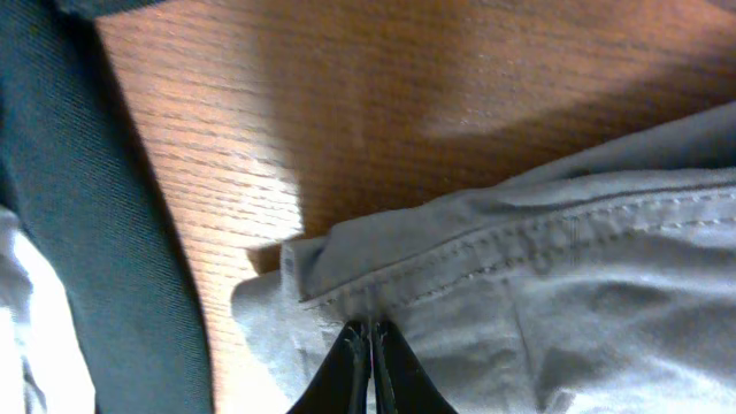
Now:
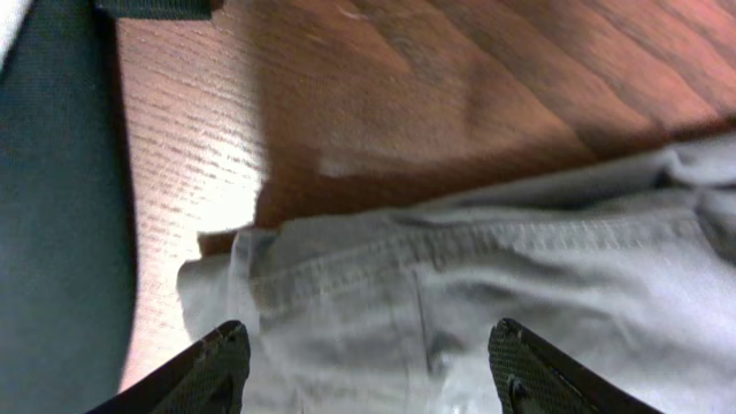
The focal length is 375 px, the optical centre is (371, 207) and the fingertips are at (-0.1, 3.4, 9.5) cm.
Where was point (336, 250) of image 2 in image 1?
[399, 258]
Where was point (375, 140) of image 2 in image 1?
[435, 106]
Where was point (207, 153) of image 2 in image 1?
[234, 160]
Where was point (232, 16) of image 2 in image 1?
out of view
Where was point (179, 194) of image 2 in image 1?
[217, 211]
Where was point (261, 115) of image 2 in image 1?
[284, 102]
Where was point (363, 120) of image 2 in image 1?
[414, 81]
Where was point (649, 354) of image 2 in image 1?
out of view
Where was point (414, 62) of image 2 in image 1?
out of view
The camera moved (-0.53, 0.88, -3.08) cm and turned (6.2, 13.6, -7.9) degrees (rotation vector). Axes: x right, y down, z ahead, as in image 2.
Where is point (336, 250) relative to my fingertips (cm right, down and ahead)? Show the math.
In image 1: (399, 258)
Lens distortion: small
With the camera's turn undone = (399, 258) rotated by (-6.2, -13.6, 7.9) degrees = (299, 298)
Disparity in y = 298 - 250 = 48 px
Pixels from centre = 298 - 207 = 91 px
Depth = (focal length * move down - pixels from centre * move ahead) / disparity = (375 * 0.88 - 91 * (-3.08)) / 48 = (330 - (-280.28)) / 48 = 610.28 / 48 = 12.7 cm
Right of the camera = (x - centre x) * depth / focal length = (336 - 371) * 12.7 / 375 = -1.2 cm
Down from the camera = (y - centre y) * depth / focal length = (250 - 207) * 12.7 / 375 = 1.5 cm
Offset = (right, down, depth) - fingertips = (-1.2, 1.5, 12.7) - (-0.1, 3.4, 9.5) = (-1.1, -1.9, 3.2) cm
Is that point where the fingertips would close? no
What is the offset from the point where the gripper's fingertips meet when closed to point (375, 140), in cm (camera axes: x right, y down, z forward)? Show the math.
In image 1: (435, 106)
Lens distortion: small
With the camera's turn undone = (435, 106) rotated by (-6.2, -13.6, 7.9) degrees = (355, 153)
Disparity in x = 355 - 375 = -20 px
Pixels from centre = 355 - 371 = -16 px
Depth = (focal length * move right - pixels from centre * move ahead) / disparity = (375 * (-0.53) - (-16) * (-3.08)) / (-20) = (-198.75 - 49.28) / (-20) = -248.03 / (-20) = 12.4 cm
Right of the camera = (x - centre x) * depth / focal length = (375 - 371) * 12.4 / 375 = 0.1 cm
Down from the camera = (y - centre y) * depth / focal length = (140 - 207) * 12.4 / 375 = -2.2 cm
Offset = (right, down, depth) - fingertips = (0.1, -2.2, 12.4) - (-0.1, 3.4, 9.5) = (0.2, -5.6, 2.9) cm
Is that point where the fingertips would close? no
